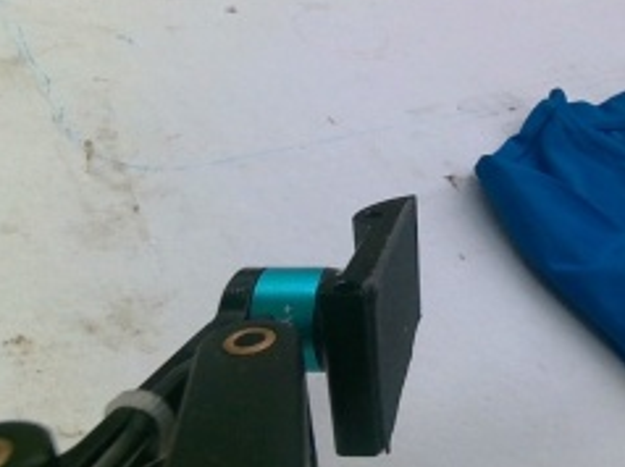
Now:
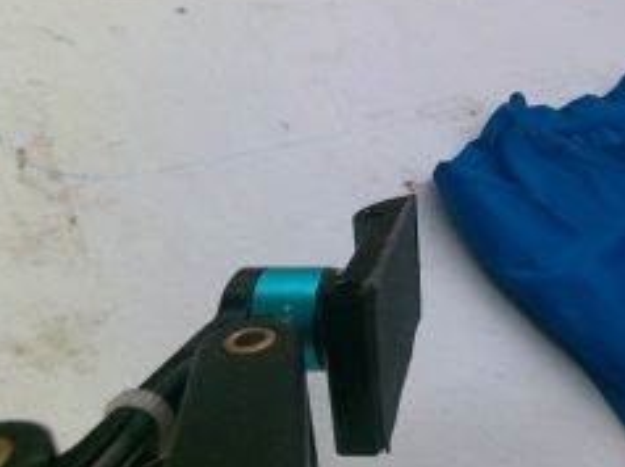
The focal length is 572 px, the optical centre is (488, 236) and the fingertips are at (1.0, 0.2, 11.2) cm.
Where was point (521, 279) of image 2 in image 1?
[562, 272]
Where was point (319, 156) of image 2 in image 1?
[364, 150]
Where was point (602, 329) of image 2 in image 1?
out of view
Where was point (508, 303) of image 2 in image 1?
[549, 295]
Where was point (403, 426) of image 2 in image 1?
[447, 414]
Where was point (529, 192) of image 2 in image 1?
[569, 187]
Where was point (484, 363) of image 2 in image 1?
[526, 353]
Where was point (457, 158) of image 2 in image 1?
[498, 153]
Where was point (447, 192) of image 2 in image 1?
[489, 186]
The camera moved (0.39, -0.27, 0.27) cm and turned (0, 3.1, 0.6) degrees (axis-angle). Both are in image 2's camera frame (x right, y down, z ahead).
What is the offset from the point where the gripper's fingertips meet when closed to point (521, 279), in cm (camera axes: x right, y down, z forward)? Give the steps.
In image 1: (562, 272)
Lens distortion: small, but the point shifts too little to triangulate reliably
Depth ~ 19.2 cm
Right of the camera = (x - centre x) * depth / focal length = (521 - 488) * 19.2 / 572 = 1.1 cm
Down from the camera = (y - centre y) * depth / focal length = (279 - 236) * 19.2 / 572 = 1.4 cm
From the fingertips = (right, down, depth) - fingertips = (1.1, 1.4, 19.2) - (1.0, 0.2, 11.2) = (0.1, 1.2, 8.0) cm
Between the fingers? no
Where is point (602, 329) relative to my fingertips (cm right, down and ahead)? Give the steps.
In image 1: out of view, so can't triangulate
Depth ~ 18.6 cm
Right of the camera = (x - centre x) * depth / focal length = (602 - 488) * 18.6 / 572 = 3.7 cm
Down from the camera = (y - centre y) * depth / focal length = (329 - 236) * 18.6 / 572 = 3.0 cm
From the fingertips = (right, down, depth) - fingertips = (3.7, 3.0, 18.6) - (1.0, 0.2, 11.2) = (2.7, 2.8, 7.4) cm
Between the fingers? no
